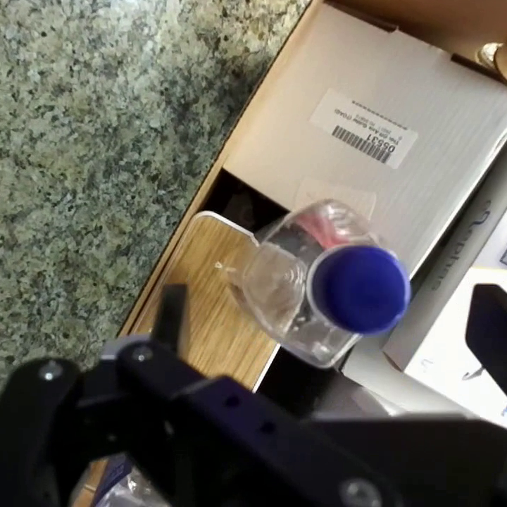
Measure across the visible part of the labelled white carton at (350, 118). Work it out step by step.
Real size ≈ 14.7 cm
Edge pixels: (281, 74), (469, 193)
Apparent size = √((469 − 281)² + (193 − 74)²) = 222 px
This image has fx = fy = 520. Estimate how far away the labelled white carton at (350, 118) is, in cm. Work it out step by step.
Distance = focal length × real size / apparent size = 520 × 14.7 / 222 = 34.4 cm
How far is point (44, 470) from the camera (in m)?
0.083
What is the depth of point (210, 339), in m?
0.349
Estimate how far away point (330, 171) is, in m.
0.340
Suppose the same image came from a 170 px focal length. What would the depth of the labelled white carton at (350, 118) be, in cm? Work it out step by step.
Distance = focal length × real size / apparent size = 170 × 14.7 / 222 = 11.3 cm
